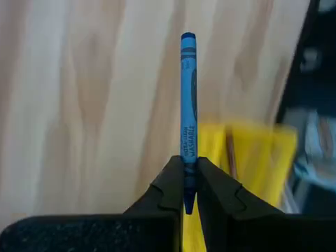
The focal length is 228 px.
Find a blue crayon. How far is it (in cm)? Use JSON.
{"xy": [188, 112], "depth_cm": 9.8}
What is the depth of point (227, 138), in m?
0.276
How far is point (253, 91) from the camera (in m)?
0.282
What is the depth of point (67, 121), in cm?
19.0
